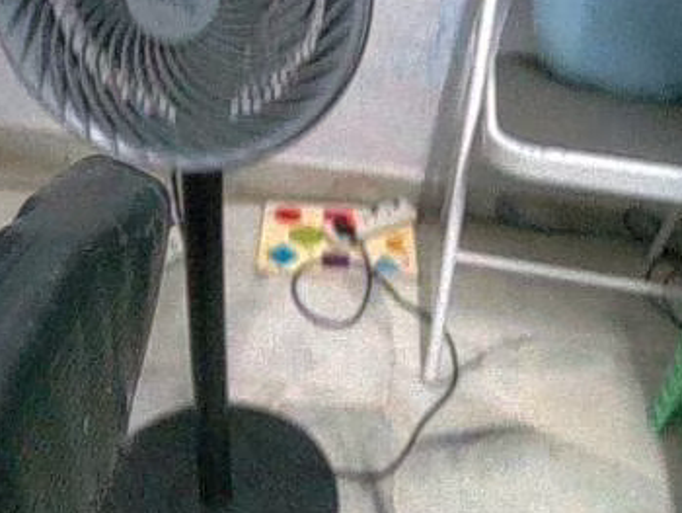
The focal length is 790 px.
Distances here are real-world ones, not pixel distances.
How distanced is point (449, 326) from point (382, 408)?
0.624 ft

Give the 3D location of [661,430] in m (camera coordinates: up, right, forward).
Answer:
(-0.228, 0.423, 1.070)

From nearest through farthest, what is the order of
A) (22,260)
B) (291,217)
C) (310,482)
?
(22,260) → (310,482) → (291,217)

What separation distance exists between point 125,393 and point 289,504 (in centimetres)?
89.9

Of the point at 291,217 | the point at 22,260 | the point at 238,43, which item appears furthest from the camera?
the point at 291,217

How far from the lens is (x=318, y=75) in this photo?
0.54m

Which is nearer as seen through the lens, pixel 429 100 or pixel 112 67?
pixel 112 67

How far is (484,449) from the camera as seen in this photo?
1.04m

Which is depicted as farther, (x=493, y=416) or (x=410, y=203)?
(x=410, y=203)

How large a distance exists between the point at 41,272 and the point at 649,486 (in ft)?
3.49

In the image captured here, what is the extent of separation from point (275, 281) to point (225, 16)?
2.595ft

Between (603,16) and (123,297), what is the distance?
1058 millimetres

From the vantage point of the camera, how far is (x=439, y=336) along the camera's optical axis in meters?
1.11

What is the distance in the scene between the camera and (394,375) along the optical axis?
1.13m

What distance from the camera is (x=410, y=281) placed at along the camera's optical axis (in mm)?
1285

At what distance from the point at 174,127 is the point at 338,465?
23.22 inches

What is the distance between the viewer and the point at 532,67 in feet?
3.63

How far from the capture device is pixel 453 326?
1.21 metres

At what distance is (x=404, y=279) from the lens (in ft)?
4.23

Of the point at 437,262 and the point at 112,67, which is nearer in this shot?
the point at 112,67

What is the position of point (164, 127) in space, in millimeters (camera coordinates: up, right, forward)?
(90, -124, 552)

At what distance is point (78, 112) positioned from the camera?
54.3 centimetres

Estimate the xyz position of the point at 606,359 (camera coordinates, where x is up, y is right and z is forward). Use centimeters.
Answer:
(-15.0, 38.7, 117.2)
